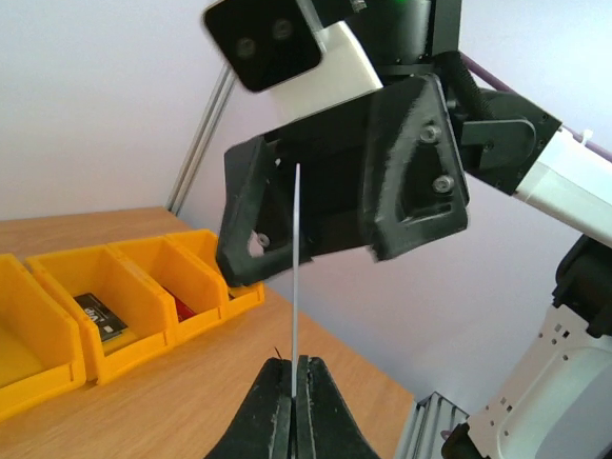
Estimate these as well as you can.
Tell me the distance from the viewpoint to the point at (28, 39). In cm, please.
The depth is 54.5 cm.
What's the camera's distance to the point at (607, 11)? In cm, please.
The depth is 63.6 cm.
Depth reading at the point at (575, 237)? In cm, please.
Roughly 70.8 cm from the viewpoint.
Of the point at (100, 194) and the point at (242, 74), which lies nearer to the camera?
Going with the point at (242, 74).
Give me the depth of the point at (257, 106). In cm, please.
I'd say 90.5 cm.
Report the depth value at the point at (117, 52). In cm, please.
I'd estimate 66.7 cm.
